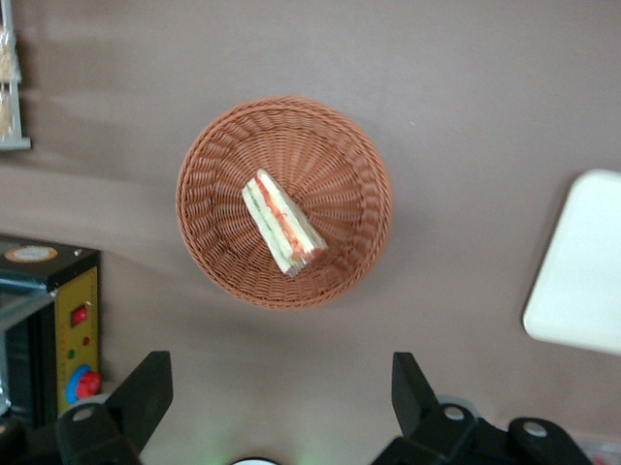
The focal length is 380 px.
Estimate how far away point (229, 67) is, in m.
0.51
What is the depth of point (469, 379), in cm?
62.9
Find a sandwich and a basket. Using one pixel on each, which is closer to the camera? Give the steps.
Sandwich: pixel (294, 242), depth ~ 45.9 cm
Basket: pixel (322, 159), depth ~ 53.1 cm
Depths: 45.9 < 53.1
Answer: sandwich
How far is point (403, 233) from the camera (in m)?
0.57
